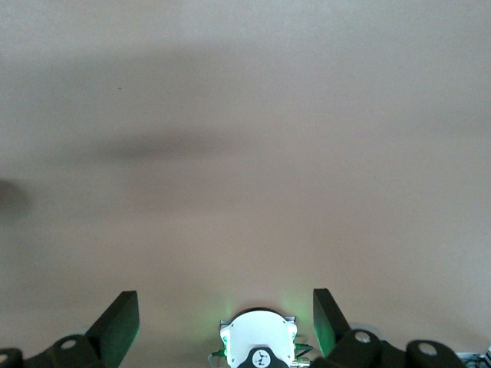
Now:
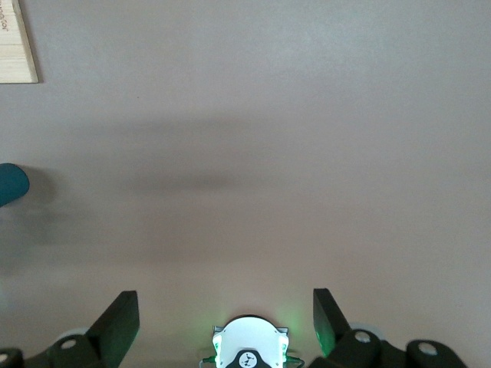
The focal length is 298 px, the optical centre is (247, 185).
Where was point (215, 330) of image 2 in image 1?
[221, 323]
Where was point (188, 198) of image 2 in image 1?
[185, 200]
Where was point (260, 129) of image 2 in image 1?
[265, 121]
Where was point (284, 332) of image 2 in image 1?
[291, 320]
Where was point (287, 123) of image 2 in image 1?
[296, 112]
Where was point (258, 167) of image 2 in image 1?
[263, 162]
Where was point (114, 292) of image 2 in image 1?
[111, 297]
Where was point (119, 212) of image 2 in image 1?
[107, 219]
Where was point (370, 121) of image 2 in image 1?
[389, 106]
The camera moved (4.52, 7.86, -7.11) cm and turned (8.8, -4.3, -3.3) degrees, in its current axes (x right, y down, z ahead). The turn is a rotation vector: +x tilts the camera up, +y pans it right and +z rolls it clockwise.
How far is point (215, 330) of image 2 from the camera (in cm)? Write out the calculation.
Match in image 1: (221, 323)
Lens distortion: small
Without the rotation = (221, 323) rotated by (-8.8, 4.3, 3.3) degrees = (232, 381)
Disparity in y = 381 − 330 = 51 px
Pixels from centre = 381 − 185 = 196 px
Depth = (focal length × move down − pixels from centre × move ahead) / disparity = (298 × 7.86 − 196 × (-7.11)) / 51 = (2342.28 − (-1393.56)) / 51 = 3735.84 / 51 = 73.3 cm
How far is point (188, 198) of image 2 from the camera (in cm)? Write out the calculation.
Match in image 1: (185, 200)
Lens distortion: small
Without the rotation = (185, 200) rotated by (-8.8, 4.3, 3.3) degrees = (205, 243)
Disparity in y = 243 − 198 = 45 px
Pixels from centre = 243 − 185 = 58 px
Depth = (focal length × move down − pixels from centre × move ahead) / disparity = (298 × 7.86 − 58 × (-7.11)) / 45 = (2342.28 − (-412.38)) / 45 = 2754.66 / 45 = 61.2 cm
